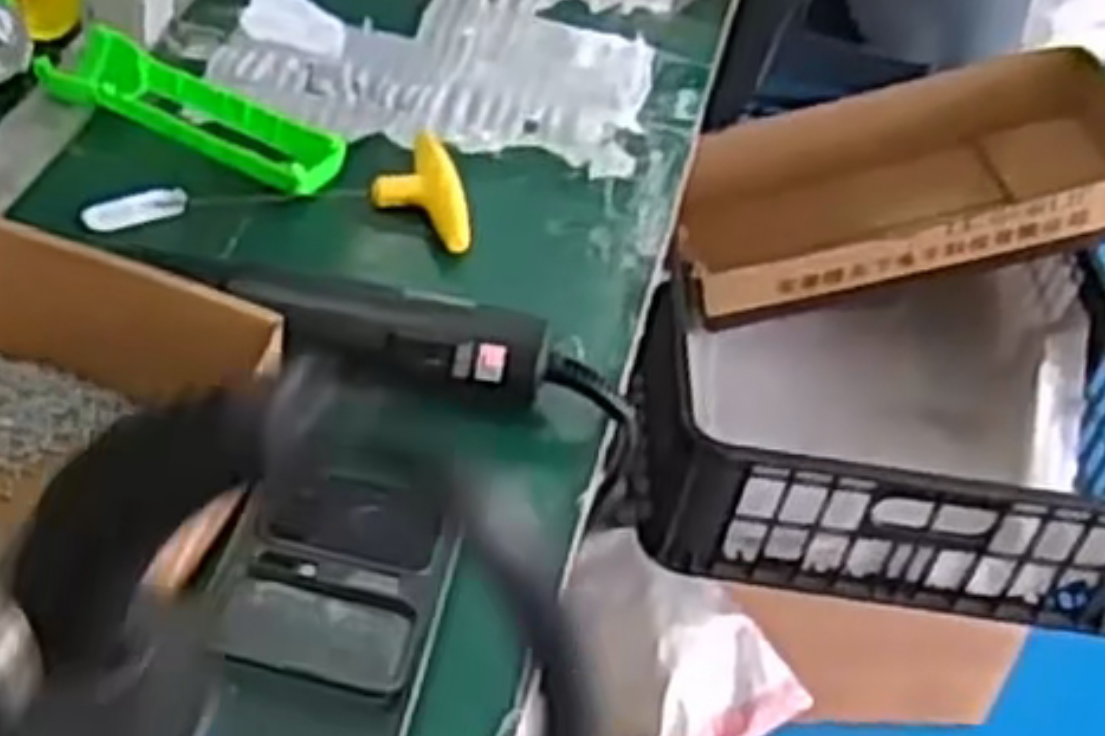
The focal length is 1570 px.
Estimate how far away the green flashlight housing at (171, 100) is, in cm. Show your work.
Edges: (61, 53), (339, 174)
Real span ≈ 15.2 cm
Apparent span = sqrt((339 - 61)^2 + (174 - 53)^2) = 303 px
Depth = focal length * real span / apparent span = 1570 * 15.2 / 303 = 78.8 cm
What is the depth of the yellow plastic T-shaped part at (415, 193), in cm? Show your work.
Edges: (372, 180), (472, 244)
Real span ≈ 5.7 cm
Apparent span = sqrt((472 - 372)^2 + (244 - 180)^2) = 119 px
Depth = focal length * real span / apparent span = 1570 * 5.7 / 119 = 75.2 cm
